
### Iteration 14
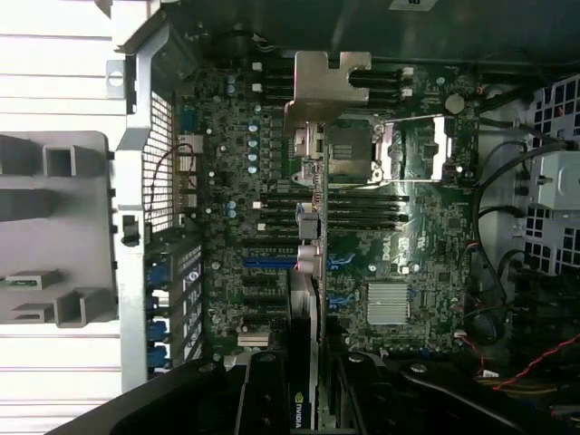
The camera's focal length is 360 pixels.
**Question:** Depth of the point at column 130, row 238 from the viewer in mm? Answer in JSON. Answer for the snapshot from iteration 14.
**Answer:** {"estimate_mm": 219}


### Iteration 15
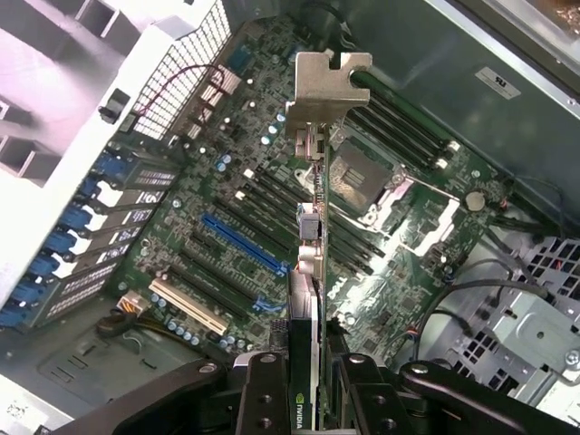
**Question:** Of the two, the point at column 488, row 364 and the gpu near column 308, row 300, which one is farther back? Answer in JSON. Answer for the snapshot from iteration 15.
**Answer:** {"estimate": "point at column 488, row 364"}


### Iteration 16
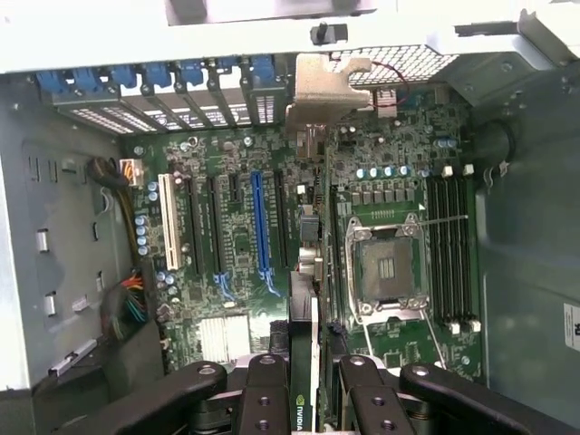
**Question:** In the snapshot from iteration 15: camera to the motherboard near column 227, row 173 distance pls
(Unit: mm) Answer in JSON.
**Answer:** {"estimate_mm": 349}

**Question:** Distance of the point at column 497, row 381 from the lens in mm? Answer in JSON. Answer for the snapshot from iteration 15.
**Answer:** {"estimate_mm": 317}

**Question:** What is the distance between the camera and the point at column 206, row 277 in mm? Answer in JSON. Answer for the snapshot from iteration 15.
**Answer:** {"estimate_mm": 357}

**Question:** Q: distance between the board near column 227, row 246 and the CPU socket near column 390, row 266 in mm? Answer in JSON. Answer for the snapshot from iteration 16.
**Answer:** {"estimate_mm": 155}

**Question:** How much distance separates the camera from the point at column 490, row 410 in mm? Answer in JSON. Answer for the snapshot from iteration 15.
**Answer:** {"estimate_mm": 82}

